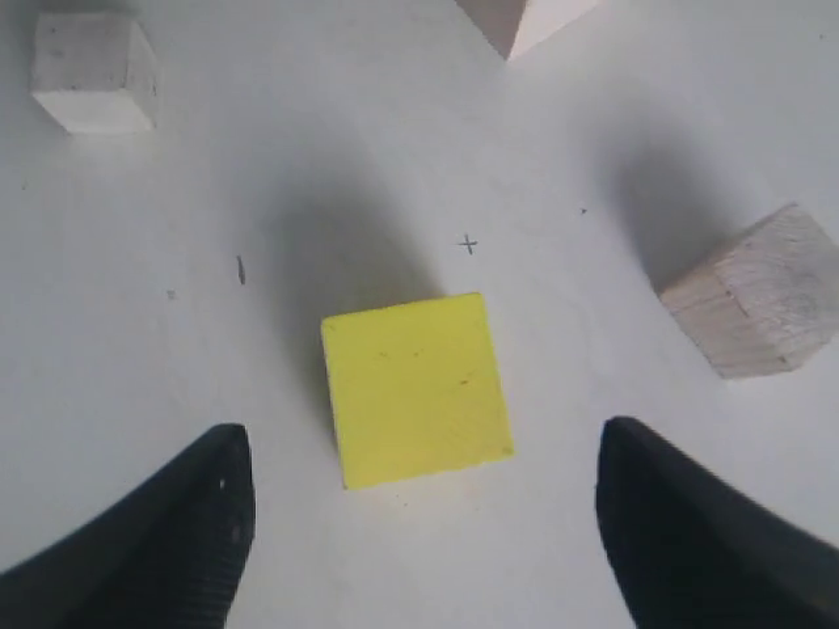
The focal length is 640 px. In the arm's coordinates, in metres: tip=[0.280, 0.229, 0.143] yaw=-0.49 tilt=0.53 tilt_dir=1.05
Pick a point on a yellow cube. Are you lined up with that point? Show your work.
Yellow cube: pixel (414, 383)
Where the gripper would land: (409, 439)
Gap right in the image ~ 0.001 m
Gap up in the image ~ 0.020 m
Image right, in the arm's axes = (cos(yaw), sin(yaw)) = (cos(-0.49), sin(-0.49)) = (0.882, -0.471)
Image up, in the arm's axes = (-sin(yaw), cos(yaw)) = (0.471, 0.882)
Move = gap right * image right + gap up * image up = 0.001 * (0.882, -0.471) + 0.020 * (0.471, 0.882) = (0.010, 0.017) m
Goal = tip + move = (0.280, 0.229) + (0.010, 0.017) = (0.290, 0.246) m
Length of the move = sqrt(0.010**2 + 0.017**2) = 0.01972 m
Lined up (within 0.02 m)? 0.01972 < 0.02, so yes
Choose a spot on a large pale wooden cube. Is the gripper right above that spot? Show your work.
Large pale wooden cube: pixel (758, 307)
Where the gripper would land: (409, 439)
Gap right in the image ~ 0.137 m
Gap up in the image ~ 0.053 m
Image right, in the arm's axes = (cos(yaw), sin(yaw)) = (cos(-0.49), sin(-0.49)) = (0.882, -0.471)
Image up, in the arm's axes = (-sin(yaw), cos(yaw)) = (0.471, 0.882)
Move = gap right * image right + gap up * image up = 0.137 * (0.882, -0.471) + 0.053 * (0.471, 0.882) = (0.146, -0.018) m
Goal = tip + move = (0.280, 0.229) + (0.146, -0.018) = (0.426, 0.211) m
Length of the move = sqrt(0.146**2 + (-0.018)**2) = 0.147 m
Lined up (within 0.02 m)? 0.147 >= 0.02, so no
